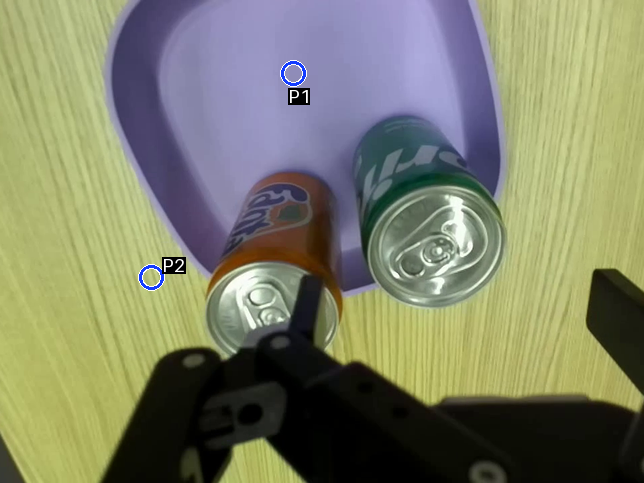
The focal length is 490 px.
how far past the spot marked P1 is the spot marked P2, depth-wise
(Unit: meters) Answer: 0.060
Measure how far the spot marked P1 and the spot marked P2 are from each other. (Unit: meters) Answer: 0.156
